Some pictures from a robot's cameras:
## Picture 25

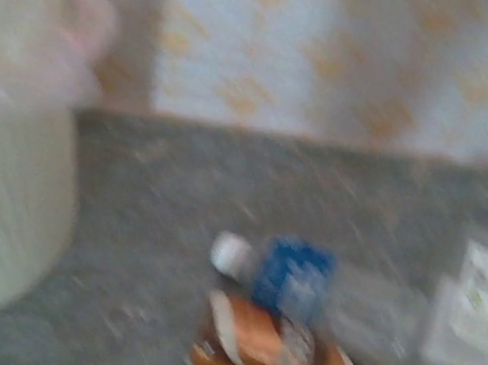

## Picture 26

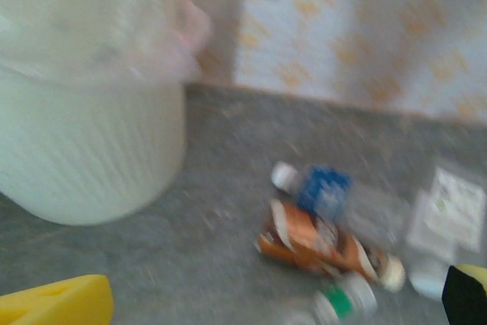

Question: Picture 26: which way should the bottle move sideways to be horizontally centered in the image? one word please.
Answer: left

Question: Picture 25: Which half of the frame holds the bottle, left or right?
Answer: right

